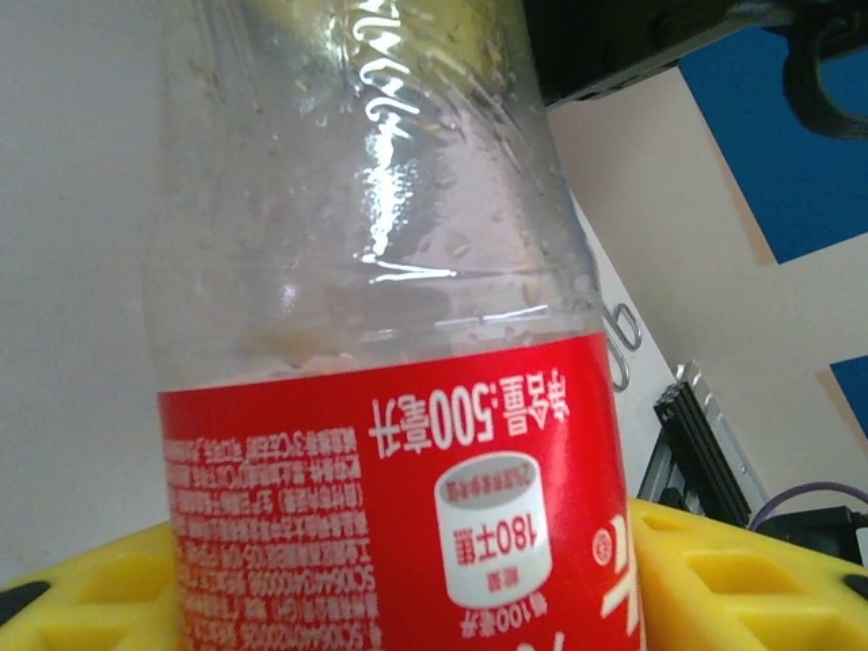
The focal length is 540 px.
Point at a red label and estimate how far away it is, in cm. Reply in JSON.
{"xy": [393, 475], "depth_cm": 4.7}
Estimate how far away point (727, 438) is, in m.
0.629
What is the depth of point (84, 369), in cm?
19.2
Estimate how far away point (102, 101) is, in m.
0.230
